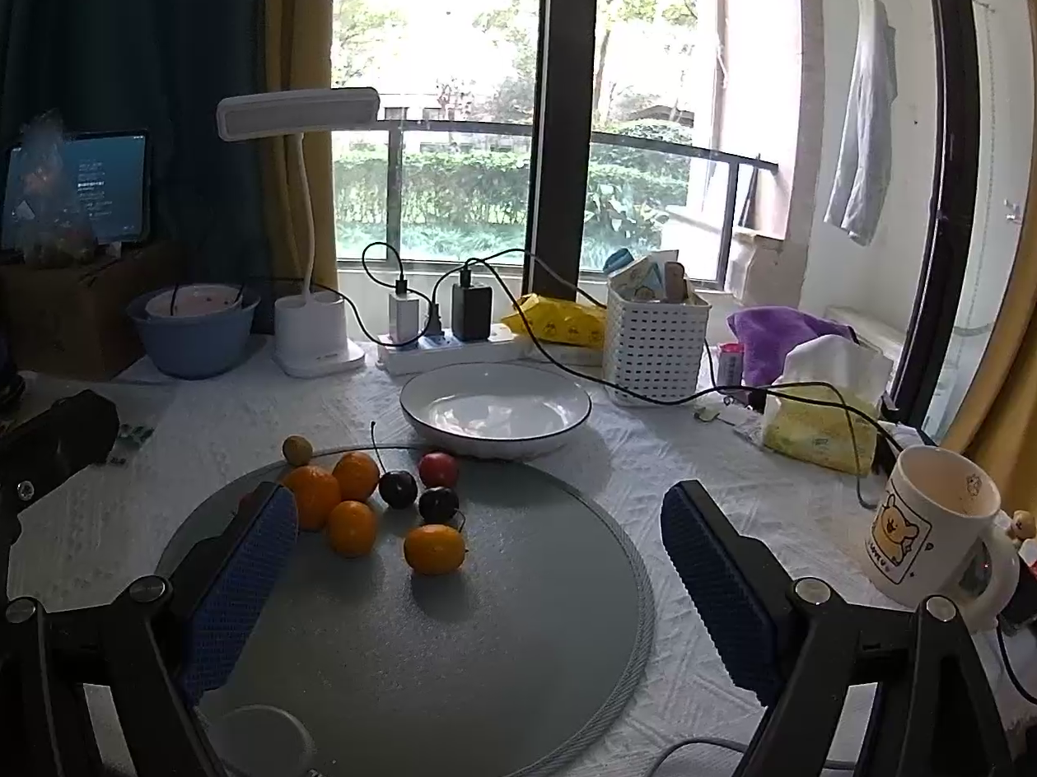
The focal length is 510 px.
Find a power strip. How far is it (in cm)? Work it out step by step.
Position in the image: (506, 346)
Endpoints: (376, 359), (527, 338)
Span in the image = √((527 - 376)² + (359 - 338)²) = 152 px
Real span ≈ 19.0 cm
Distance from the camera = focal length × real span / span in the image = 510 × 19.0 / 152 = 63.8 cm
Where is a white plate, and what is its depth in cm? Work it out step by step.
Position in the image: (478, 409)
Endpoints: (403, 410), (590, 410)
Span in the image = 590 - 403 = 187 px
Real span ≈ 17.3 cm
Distance from the camera = focal length × real span / span in the image = 510 × 17.3 / 187 = 47.2 cm
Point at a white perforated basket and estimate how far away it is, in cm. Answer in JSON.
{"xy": [651, 342], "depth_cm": 49.8}
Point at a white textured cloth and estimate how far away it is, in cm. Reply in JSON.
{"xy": [103, 528], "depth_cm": 27.9}
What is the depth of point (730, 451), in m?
0.43
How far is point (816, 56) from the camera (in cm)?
164.1
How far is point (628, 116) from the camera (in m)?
2.11
